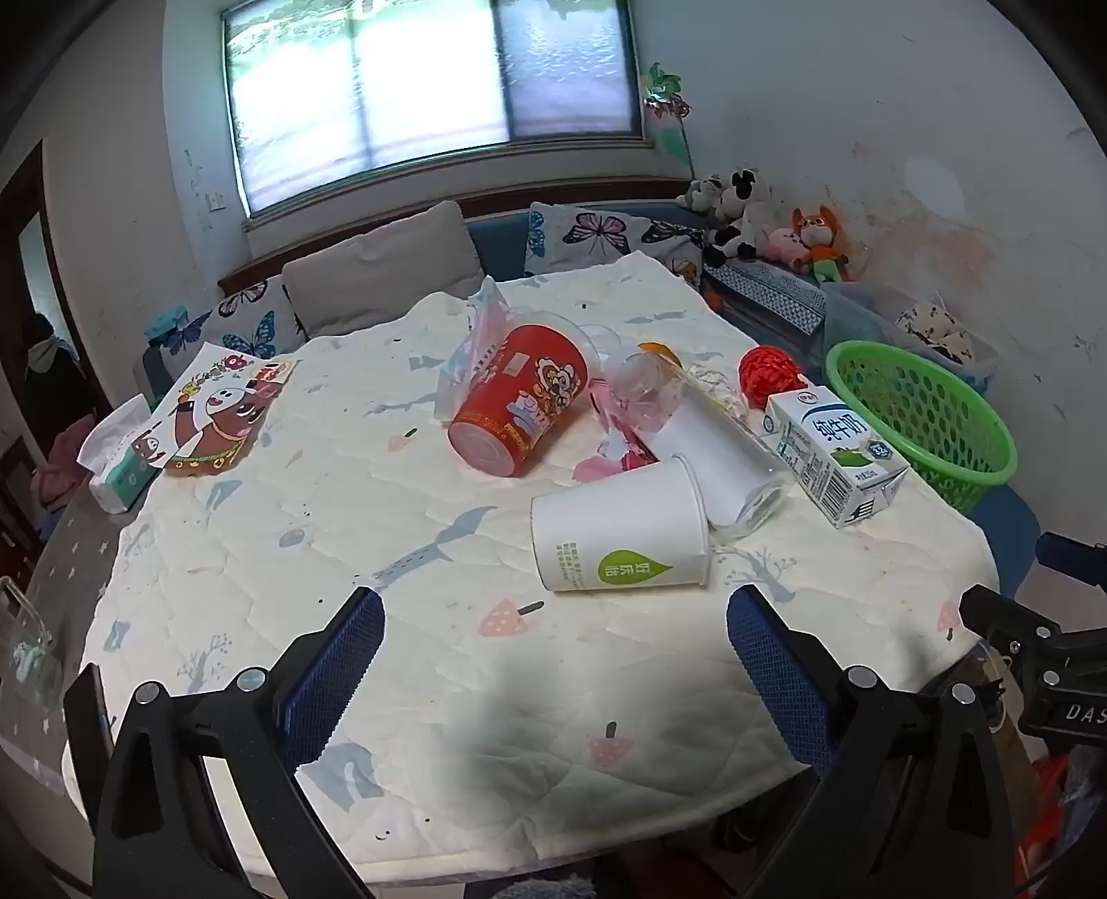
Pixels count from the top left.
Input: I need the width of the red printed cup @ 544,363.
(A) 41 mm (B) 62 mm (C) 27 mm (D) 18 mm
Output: B
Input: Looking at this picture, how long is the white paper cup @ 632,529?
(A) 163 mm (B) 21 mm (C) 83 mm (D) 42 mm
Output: C
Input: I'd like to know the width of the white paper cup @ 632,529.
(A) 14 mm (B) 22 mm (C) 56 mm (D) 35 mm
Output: C
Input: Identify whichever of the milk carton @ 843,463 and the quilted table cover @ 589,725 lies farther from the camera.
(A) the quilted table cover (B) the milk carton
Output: B
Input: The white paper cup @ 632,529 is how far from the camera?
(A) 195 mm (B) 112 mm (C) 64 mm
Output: A
